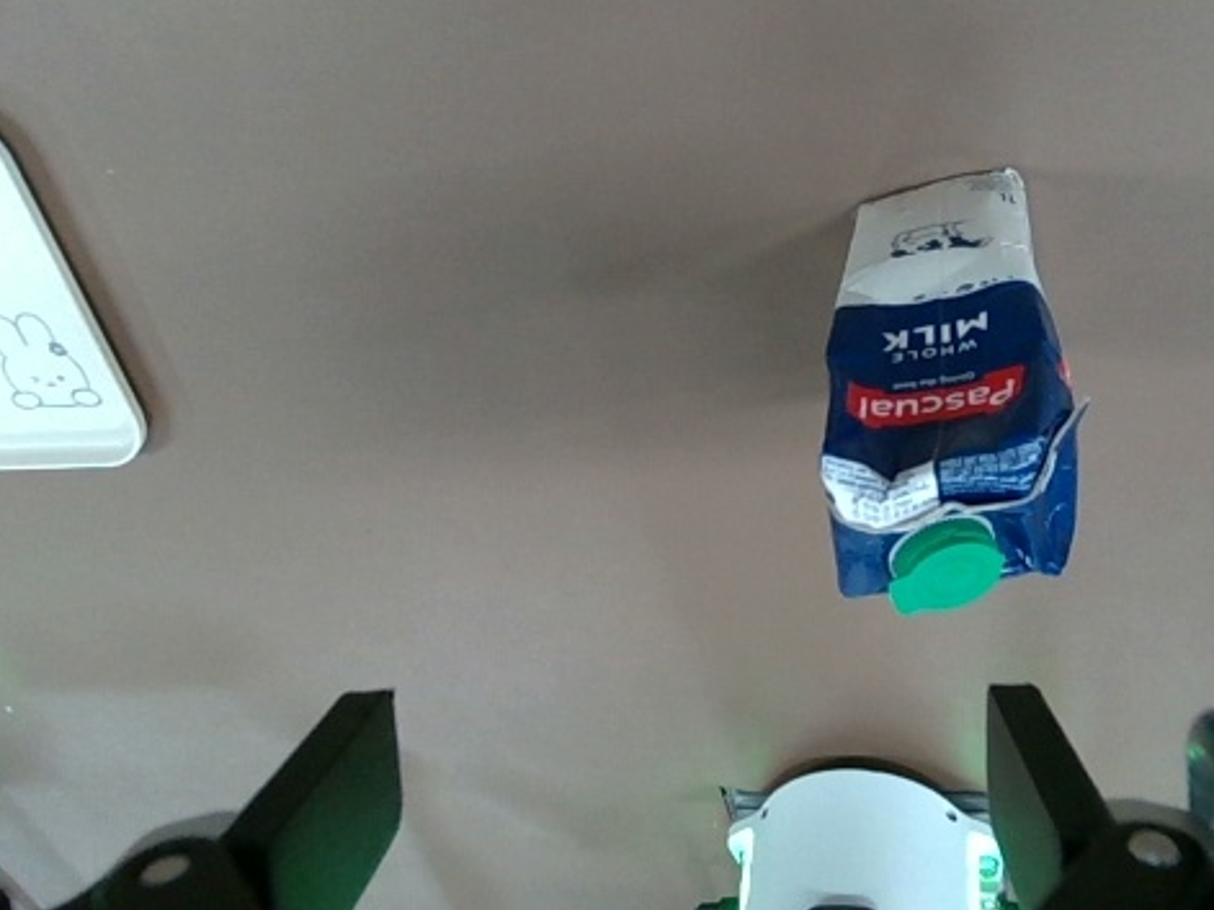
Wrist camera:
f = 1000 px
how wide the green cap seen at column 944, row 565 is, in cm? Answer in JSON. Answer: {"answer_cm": 3.3}
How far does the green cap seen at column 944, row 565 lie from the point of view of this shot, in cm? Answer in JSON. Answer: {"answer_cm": 28.9}
